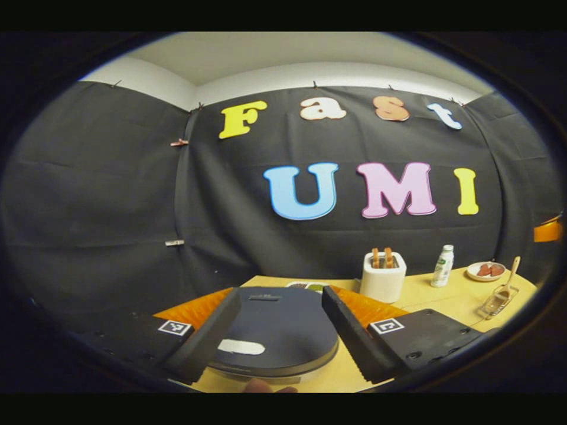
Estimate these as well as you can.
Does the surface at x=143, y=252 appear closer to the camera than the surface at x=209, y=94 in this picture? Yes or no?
Yes.
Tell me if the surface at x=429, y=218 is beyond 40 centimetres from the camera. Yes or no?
Yes.
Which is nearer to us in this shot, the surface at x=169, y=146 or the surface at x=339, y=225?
The surface at x=339, y=225.
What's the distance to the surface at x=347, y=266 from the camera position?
About 79.0 centimetres.
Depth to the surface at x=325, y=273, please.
About 81.9 centimetres.
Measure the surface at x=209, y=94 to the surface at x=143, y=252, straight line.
About 138.6 centimetres.
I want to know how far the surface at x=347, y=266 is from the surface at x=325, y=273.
About 11.1 centimetres.
